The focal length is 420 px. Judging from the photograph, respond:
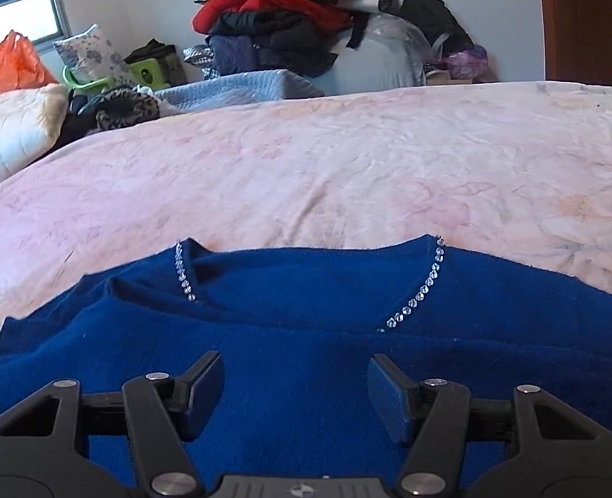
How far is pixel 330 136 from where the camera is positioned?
19.71 inches

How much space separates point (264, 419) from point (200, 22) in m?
2.07

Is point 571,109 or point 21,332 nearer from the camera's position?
point 21,332

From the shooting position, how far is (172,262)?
1.008 ft

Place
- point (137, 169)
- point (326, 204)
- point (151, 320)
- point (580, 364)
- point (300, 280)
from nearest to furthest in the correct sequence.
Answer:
point (580, 364)
point (151, 320)
point (300, 280)
point (326, 204)
point (137, 169)

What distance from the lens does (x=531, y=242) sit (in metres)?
0.26

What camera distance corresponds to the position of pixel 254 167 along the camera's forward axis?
462 mm

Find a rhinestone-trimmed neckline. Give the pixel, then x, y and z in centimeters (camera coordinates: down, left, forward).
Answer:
[414,307], at (3.2, -6.0, 22.9)

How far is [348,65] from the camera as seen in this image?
5.623 feet

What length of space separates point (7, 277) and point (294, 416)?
371 mm

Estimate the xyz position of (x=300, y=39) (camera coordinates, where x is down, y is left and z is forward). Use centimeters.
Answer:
(-85.8, 2.0, 159.7)

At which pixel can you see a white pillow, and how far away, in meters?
[4,136], 0.739 meters

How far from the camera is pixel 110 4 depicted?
240.4cm

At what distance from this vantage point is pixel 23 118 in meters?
0.76

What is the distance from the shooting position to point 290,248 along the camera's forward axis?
11.79 inches

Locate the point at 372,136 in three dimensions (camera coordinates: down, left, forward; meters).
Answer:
(-0.128, -0.076, 0.468)

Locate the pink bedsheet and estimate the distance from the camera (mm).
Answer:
[363,164], 409 mm

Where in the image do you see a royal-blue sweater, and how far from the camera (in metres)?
[306,335], 0.207 metres

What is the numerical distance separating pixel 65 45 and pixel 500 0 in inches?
92.57

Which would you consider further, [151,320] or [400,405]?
[151,320]

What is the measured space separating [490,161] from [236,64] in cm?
150.0
